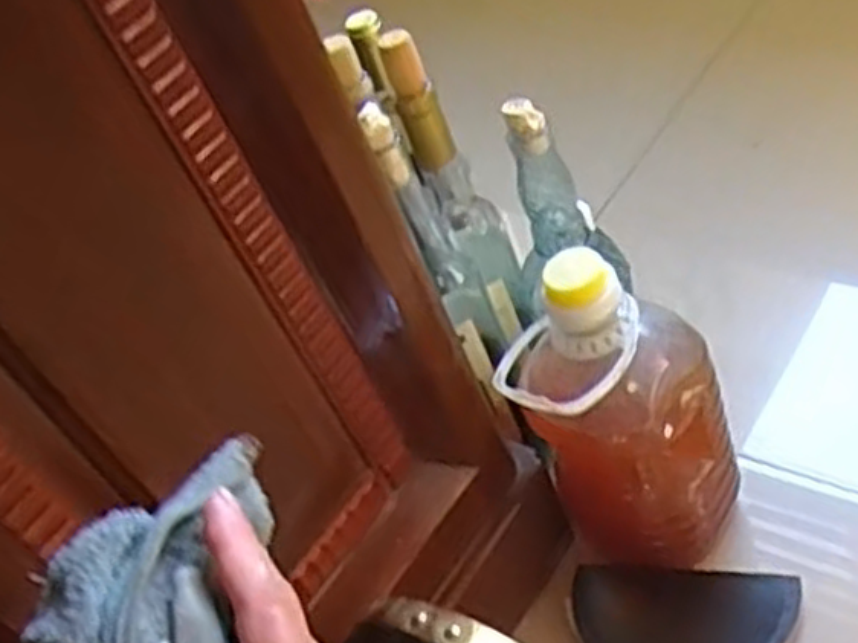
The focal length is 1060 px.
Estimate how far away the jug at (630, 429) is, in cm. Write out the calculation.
Edge pixels: (544, 265), (708, 557)
Real size ≈ 22.2 cm
Apparent size = √((708 − 544)² + (557 − 265)²) = 335 px
Depth = focal length × real size / apparent size = 1060 × 22.2 / 335 = 70.2 cm
